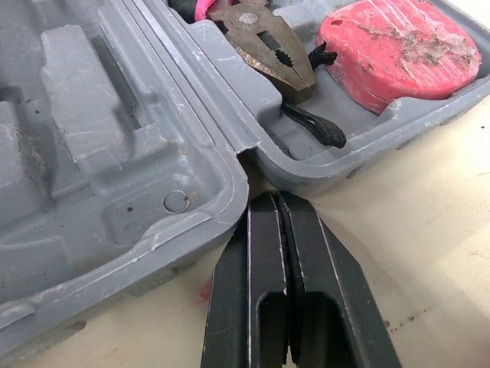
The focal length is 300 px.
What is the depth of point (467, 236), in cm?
10.0
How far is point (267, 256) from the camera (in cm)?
6.4
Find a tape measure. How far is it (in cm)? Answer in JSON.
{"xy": [397, 47], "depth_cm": 10.5}
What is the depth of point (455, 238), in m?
0.100
